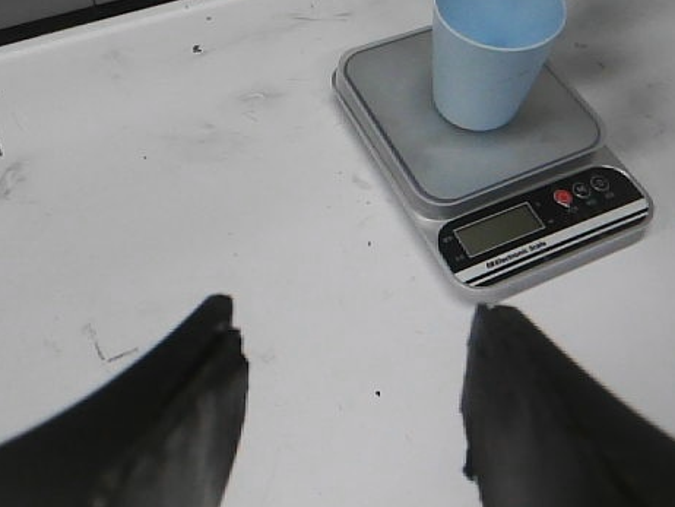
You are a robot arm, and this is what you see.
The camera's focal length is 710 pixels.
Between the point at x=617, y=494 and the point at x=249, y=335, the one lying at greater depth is the point at x=249, y=335.
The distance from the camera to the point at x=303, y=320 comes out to 0.423m.
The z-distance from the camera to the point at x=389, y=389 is 0.402m.
